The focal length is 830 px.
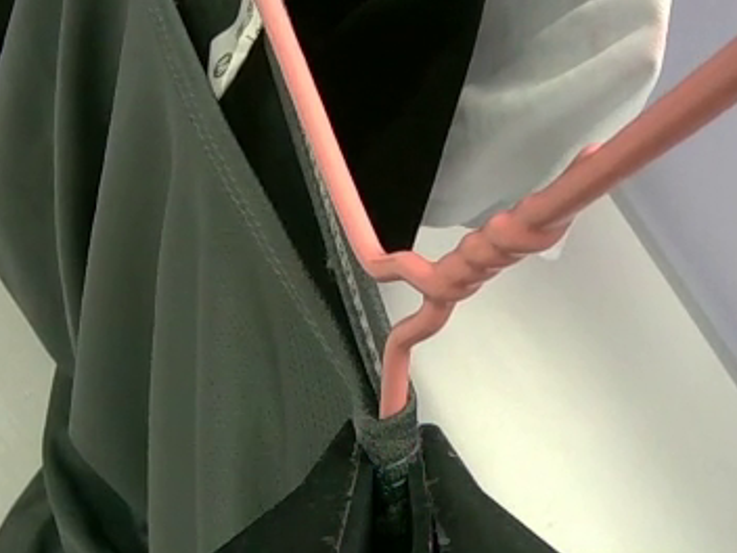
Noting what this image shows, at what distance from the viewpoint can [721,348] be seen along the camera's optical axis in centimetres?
68.1

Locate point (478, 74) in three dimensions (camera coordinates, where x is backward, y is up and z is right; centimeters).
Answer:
(-41.0, 9.9, 5.4)

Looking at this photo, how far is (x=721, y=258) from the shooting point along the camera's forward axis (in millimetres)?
667

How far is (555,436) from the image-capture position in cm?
57.5

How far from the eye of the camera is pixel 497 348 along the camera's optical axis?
0.580m

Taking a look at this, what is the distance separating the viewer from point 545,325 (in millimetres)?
607

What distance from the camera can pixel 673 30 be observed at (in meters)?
0.615

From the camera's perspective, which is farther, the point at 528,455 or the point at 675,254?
the point at 675,254

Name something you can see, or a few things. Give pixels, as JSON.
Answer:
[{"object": "hanger", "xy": [289, 57]}, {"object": "t-shirt", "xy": [179, 306]}]

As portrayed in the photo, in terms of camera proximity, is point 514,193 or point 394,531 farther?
point 514,193

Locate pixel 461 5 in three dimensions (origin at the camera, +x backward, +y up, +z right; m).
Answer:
(-0.321, 0.104, 0.036)

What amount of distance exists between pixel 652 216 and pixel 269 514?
65.2 cm

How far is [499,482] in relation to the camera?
0.542 metres

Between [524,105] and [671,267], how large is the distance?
1.209ft

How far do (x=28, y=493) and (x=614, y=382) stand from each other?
41.2cm

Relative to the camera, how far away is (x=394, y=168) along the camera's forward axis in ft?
1.155

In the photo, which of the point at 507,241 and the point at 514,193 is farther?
the point at 514,193

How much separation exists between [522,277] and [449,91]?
30.0 centimetres
